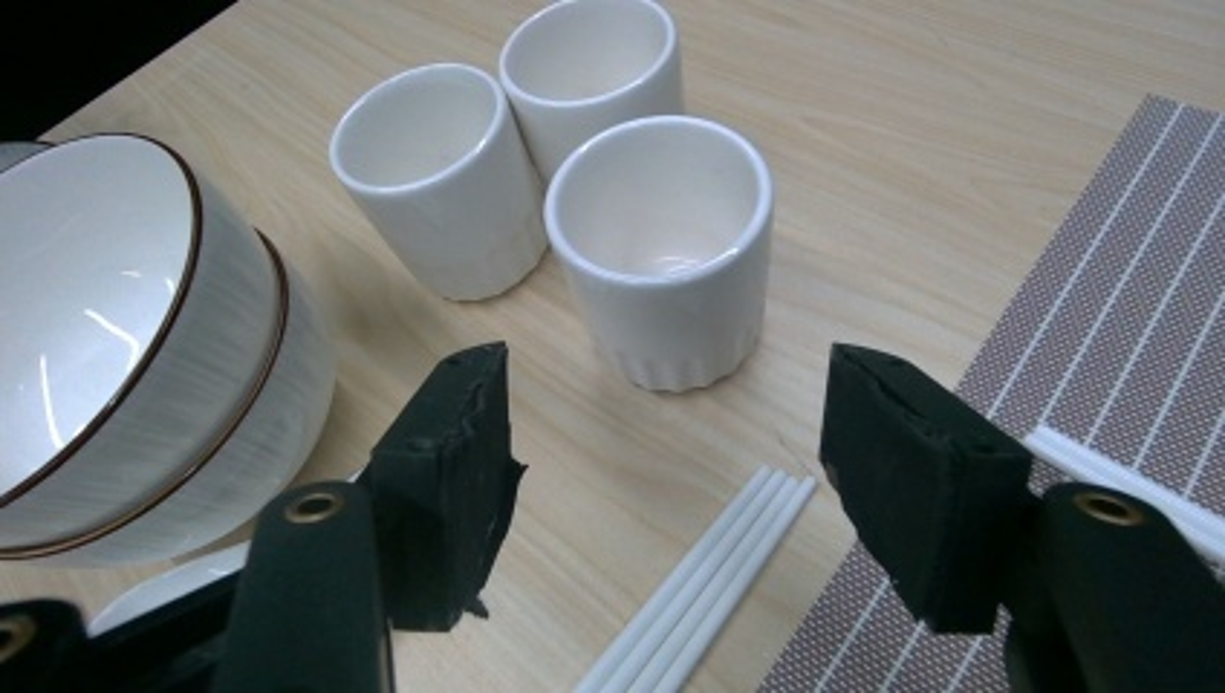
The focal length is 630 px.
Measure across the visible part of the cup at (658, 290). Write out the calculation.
Actual size ≈ 8.6 cm
Edges: (658, 116), (658, 391)
Apparent size = 391 - 116 = 275 px
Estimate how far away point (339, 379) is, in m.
0.245
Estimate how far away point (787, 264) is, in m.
0.236
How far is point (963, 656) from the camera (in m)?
0.164
